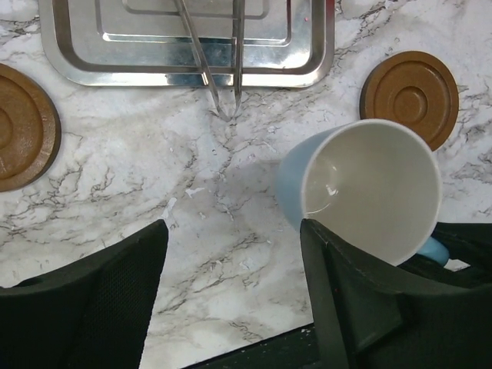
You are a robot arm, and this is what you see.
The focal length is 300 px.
In a horizontally flipped print of this photo, which half, right or left, should you tell a friend to check for the cup?
A) right
B) left
B
Does dragging the brown saucer at (410, 90) rightward take it away from the middle of the image?
A) no
B) yes
B
